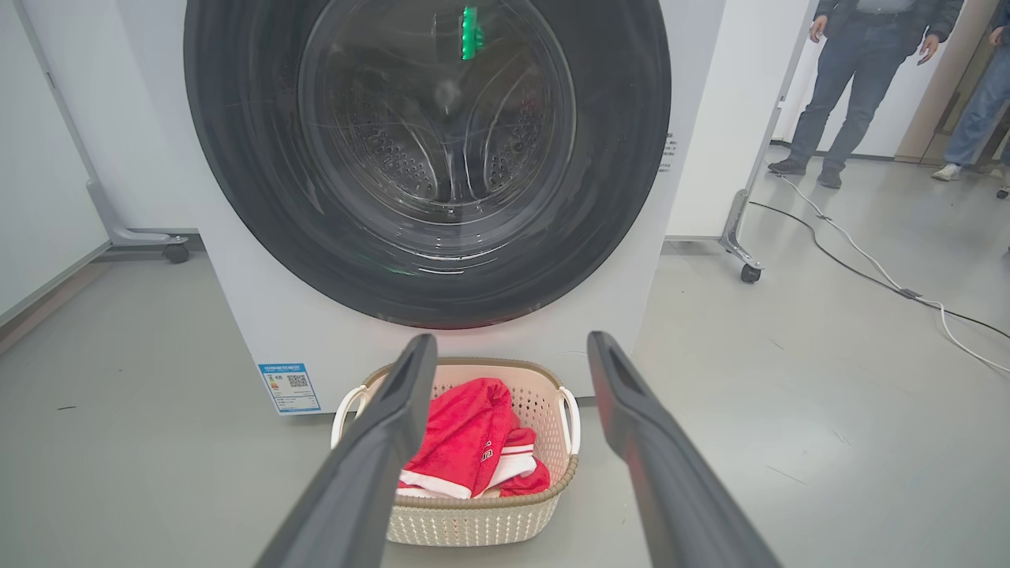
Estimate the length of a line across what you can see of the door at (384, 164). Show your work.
Real size ≈ 45.0 cm
Edges: (209, 164), (660, 164)
Size in pixels = 660 − 209 = 451 px
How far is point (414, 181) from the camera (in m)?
0.448
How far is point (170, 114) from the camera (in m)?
0.364
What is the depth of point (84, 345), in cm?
70.8
